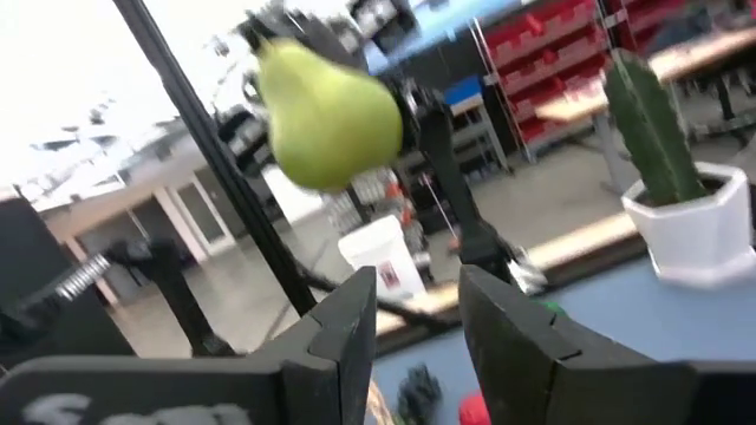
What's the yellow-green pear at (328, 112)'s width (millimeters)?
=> 75mm
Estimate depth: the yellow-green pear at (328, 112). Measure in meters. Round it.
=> 0.20m
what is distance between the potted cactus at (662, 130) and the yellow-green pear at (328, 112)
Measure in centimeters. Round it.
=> 52cm
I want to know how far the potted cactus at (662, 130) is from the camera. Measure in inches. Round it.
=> 20in
